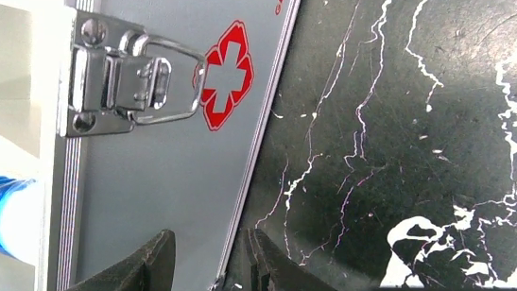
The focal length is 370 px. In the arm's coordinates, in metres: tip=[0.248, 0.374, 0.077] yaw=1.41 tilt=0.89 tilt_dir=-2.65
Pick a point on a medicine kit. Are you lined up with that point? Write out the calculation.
Medicine kit: at (159, 199)
Where the gripper would land if it went straight down: (273, 206)
Offset right in the image ≈ -0.011 m
Offset up in the image ≈ 0.016 m
Image right, in the arm's axes = (cos(yaw), sin(yaw)) = (cos(1.41), sin(1.41)) = (0.160, 0.987)
Image up, in the arm's axes = (-sin(yaw), cos(yaw)) = (-0.987, 0.160)
Move = offset right * image right + offset up * image up = -0.011 * (0.160, 0.987) + 0.016 * (-0.987, 0.160) = (-0.018, -0.008) m
Target = tip + move = (0.248, 0.374) + (-0.018, -0.008) = (0.230, 0.366) m
Distance to move = sqrt((-0.018)^2 + (-0.008)^2) = 0.01970 m
Lined up (within 0.02 m)? 0.01970 < 0.02, so yes
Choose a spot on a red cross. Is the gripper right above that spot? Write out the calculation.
Red cross: at (228, 75)
Where the gripper would land if it went straight down: (273, 206)
Offset right in the image ≈ 0.002 m
Offset up in the image ≈ 0.063 m
Image right, in the arm's axes = (cos(yaw), sin(yaw)) = (cos(1.41), sin(1.41)) = (0.160, 0.987)
Image up, in the arm's axes = (-sin(yaw), cos(yaw)) = (-0.987, 0.160)
Move = offset right * image right + offset up * image up = 0.002 * (0.160, 0.987) + 0.063 * (-0.987, 0.160) = (-0.062, 0.012) m
Target = tip + move = (0.248, 0.374) + (-0.062, 0.012) = (0.186, 0.386) m
Distance to move = sqrt((-0.062)^2 + 0.012^2) = 0.063 m
Lined up (within 0.02 m)? 0.063 >= 0.02, so no
